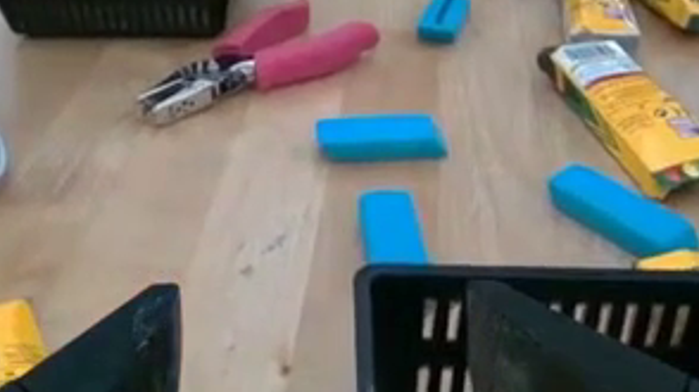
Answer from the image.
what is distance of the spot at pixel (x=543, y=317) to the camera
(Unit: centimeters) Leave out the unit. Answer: 10
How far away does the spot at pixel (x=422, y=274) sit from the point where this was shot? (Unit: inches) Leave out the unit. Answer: 9
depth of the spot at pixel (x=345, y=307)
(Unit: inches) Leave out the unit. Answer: 11
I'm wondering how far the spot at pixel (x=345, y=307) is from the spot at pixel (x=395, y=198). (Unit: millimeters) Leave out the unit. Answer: 56
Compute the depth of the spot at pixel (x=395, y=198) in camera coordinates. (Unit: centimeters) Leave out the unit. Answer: 32
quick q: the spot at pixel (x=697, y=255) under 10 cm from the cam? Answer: nope
